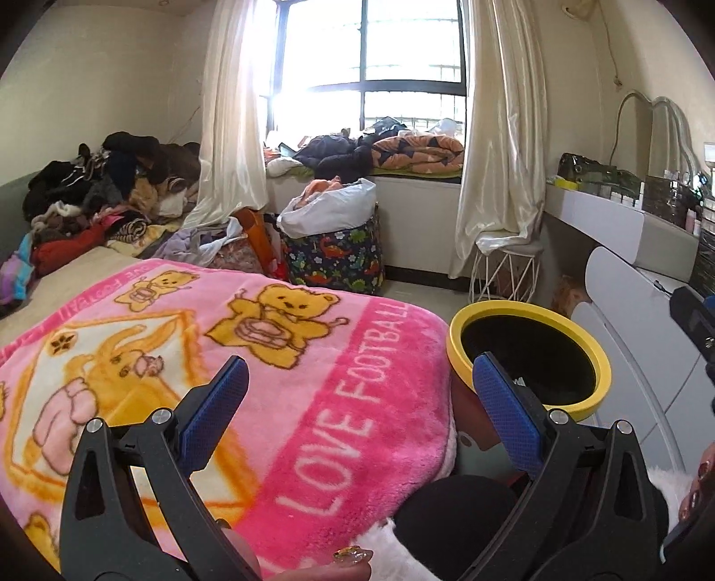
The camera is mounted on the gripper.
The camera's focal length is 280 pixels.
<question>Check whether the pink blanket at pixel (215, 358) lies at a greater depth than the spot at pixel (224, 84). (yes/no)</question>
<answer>no</answer>
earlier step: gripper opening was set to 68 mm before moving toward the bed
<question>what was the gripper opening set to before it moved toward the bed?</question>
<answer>it was set to 68 mm.</answer>
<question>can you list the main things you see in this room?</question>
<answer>there's a bed with a patterned blanket, piles of clothes, a window with curtains, a floral storage bag, a round bin, a wire-legged stool and a white dressing table with a mirror.</answer>
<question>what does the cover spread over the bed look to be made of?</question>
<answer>it looks like a soft, fluffy plush fabric.</answer>
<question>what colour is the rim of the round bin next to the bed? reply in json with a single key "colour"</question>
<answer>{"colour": "yellow"}</answer>
